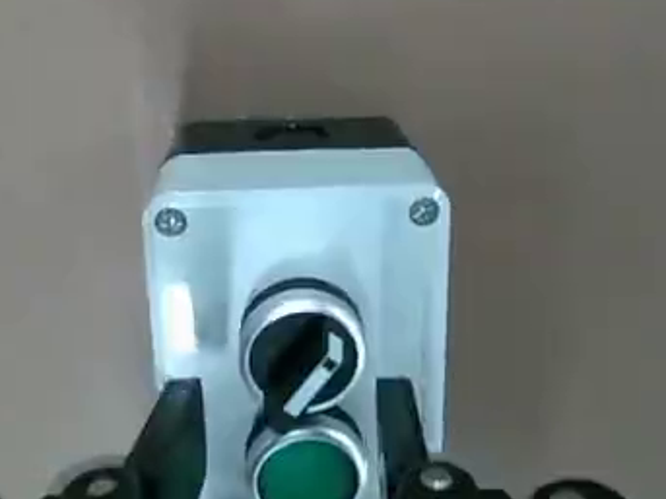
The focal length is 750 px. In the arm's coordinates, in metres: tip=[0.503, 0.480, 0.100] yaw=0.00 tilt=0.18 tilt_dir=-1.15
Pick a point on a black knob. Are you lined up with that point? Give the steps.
Black knob: at (299, 356)
Spot straight below the gripper: (295, 408)
Offset right in the picture ≈ 0.002 m
Offset up in the picture ≈ 0.007 m
Picture right, in the arm's axes = (cos(yaw), sin(yaw)) = (cos(0.00), sin(0.00)) = (1.000, 0.000)
Picture up, in the arm's axes = (-sin(yaw), cos(yaw)) = (0.000, 1.000)
Move = offset right × picture right + offset up × picture up = 0.002 × (1.000, 0.000) + 0.007 × (0.000, 1.000) = (0.002, 0.007) m
Target = tip + move = (0.503, 0.480) + (0.002, 0.007) = (0.505, 0.487) m
Length of the move = √(0.002² + 0.007²) = 0.007 m
Lined up (within 0.02 m)? 0.007 < 0.02, so yes
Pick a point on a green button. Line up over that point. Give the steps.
Green button: at (303, 478)
Spot straight below the gripper: (295, 408)
Offset right in the picture ≈ 0.002 m
Offset up in the picture ≈ -0.027 m
Picture right, in the arm's axes = (cos(yaw), sin(yaw)) = (cos(0.00), sin(0.00)) = (1.000, 0.000)
Picture up, in the arm's axes = (-sin(yaw), cos(yaw)) = (0.000, 1.000)
Move = offset right × picture right + offset up × picture up = 0.002 × (1.000, 0.000) + (-0.027) × (0.000, 1.000) = (0.002, -0.027) m
Target = tip + move = (0.503, 0.480) + (0.002, -0.027) = (0.505, 0.453) m
Length of the move = √(0.002² + (-0.027)²) = 0.027 m
Lined up before the move (within 0.02 m)? 0.027 ≥ 0.02, so no
